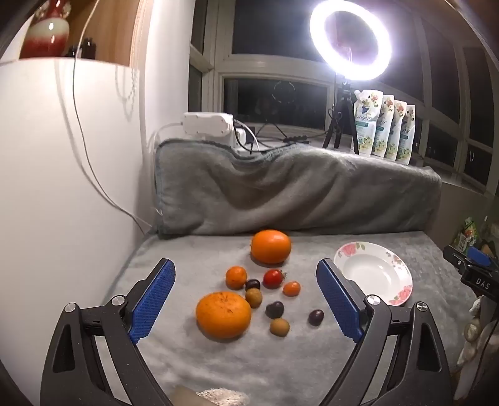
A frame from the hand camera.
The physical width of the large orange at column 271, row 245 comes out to 7.4 centimeters.
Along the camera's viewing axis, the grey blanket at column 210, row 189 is 41.4 centimeters out.
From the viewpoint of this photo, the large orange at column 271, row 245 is 33.7 centimeters away.
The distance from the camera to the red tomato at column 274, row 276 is 30.1 centimeters.
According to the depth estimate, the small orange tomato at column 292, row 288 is 28.6 centimeters from the camera.
